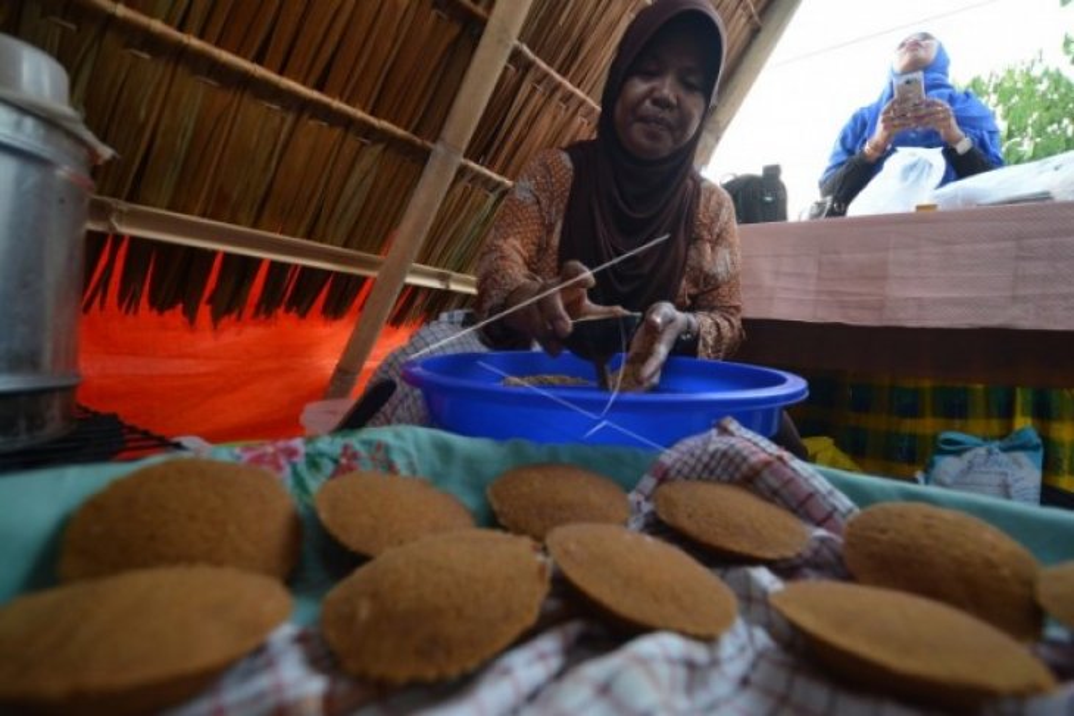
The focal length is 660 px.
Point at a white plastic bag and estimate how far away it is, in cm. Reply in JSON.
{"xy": [901, 183], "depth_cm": 163.6}
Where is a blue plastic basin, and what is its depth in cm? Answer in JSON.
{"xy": [595, 407], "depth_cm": 72.8}
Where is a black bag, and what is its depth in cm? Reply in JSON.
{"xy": [758, 196], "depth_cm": 183.3}
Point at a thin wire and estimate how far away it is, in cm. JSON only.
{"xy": [539, 296], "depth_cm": 86.6}
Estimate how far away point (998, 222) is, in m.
1.203
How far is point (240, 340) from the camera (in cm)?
147.3
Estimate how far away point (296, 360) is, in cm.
158.9
